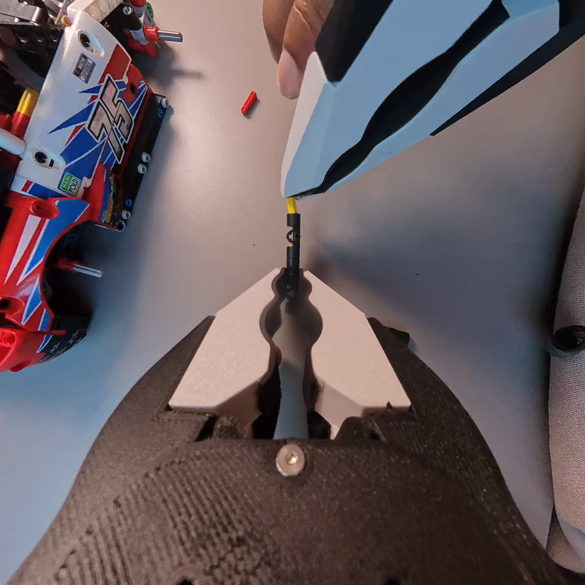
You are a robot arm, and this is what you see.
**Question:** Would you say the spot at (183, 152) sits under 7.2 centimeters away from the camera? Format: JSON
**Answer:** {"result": false}

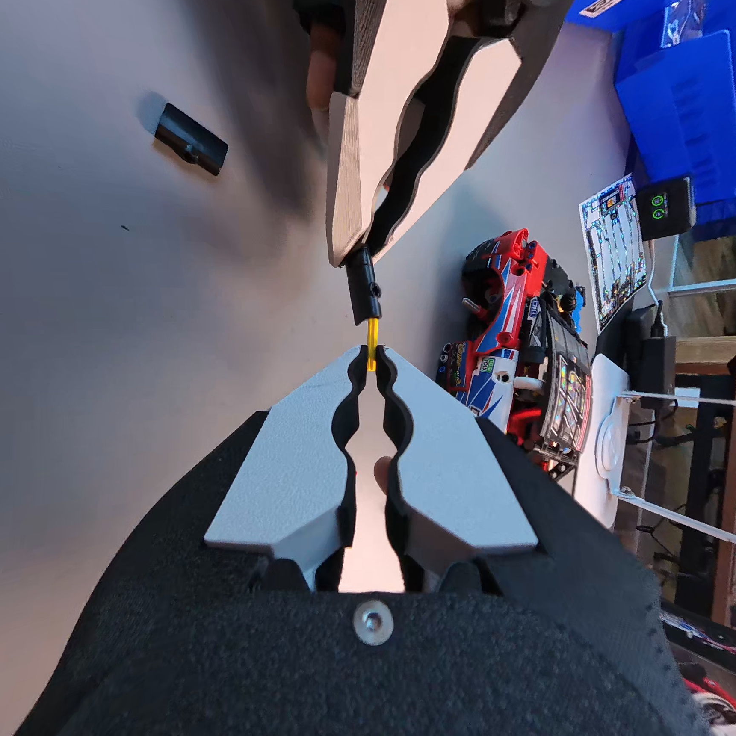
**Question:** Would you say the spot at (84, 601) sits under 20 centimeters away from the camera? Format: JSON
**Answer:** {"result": true}

